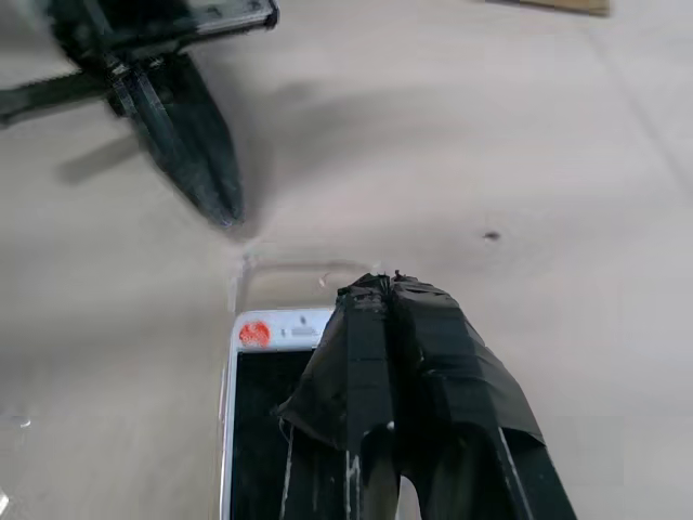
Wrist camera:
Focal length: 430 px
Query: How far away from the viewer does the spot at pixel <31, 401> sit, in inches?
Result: Roughly 5.8 in.
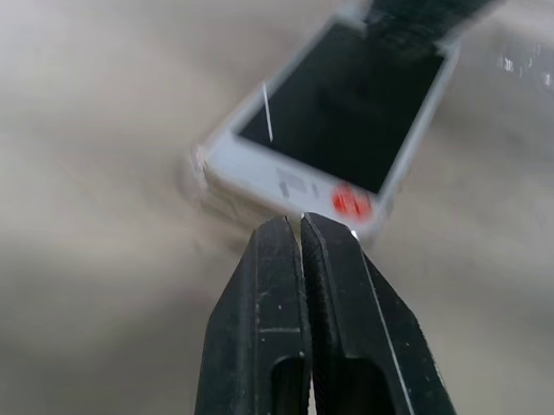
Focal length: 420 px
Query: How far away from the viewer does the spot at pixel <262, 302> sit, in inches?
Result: Roughly 2.5 in.
